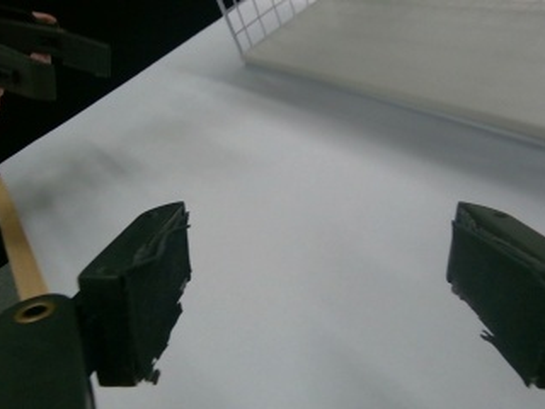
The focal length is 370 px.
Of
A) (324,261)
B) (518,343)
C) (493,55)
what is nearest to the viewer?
(518,343)

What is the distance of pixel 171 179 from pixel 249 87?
0.139 meters

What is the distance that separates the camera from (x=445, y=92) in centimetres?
27.2

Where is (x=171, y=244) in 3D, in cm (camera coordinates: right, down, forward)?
(-2.2, 0.9, 8.3)

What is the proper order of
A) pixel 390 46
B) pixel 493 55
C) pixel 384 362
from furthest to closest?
pixel 390 46
pixel 493 55
pixel 384 362

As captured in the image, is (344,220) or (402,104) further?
(402,104)

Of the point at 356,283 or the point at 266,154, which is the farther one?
the point at 266,154

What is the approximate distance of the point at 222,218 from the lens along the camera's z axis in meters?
0.286

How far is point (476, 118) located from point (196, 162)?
234 mm

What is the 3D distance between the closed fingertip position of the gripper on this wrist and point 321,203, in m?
0.152

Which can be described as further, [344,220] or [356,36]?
[356,36]

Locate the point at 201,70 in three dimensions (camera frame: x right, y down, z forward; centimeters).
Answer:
(-8.9, -16.9, 47.2)

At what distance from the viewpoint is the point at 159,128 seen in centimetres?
41.2

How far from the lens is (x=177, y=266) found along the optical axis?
8.6 centimetres

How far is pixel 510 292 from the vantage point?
73 millimetres

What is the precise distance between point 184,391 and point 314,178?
0.544 ft

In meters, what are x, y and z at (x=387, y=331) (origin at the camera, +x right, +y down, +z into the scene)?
(0.059, 0.065, 0.188)

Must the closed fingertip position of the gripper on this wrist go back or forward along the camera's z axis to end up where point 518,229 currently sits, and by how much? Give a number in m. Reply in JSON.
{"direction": "back", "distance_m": 0.034}

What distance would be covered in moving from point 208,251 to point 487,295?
8.31 inches

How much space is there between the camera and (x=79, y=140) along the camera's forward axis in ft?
1.489

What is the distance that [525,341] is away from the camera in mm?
70

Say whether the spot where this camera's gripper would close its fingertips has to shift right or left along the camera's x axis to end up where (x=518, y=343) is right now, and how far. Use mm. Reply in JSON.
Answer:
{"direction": "right", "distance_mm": 36}

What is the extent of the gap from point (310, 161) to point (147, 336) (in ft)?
0.781

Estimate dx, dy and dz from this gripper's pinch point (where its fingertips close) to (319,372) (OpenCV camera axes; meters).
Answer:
(0.011, 0.079, 0.075)

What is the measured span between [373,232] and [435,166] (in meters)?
0.066

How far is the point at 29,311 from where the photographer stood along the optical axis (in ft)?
0.215

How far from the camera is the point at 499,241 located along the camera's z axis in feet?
0.251
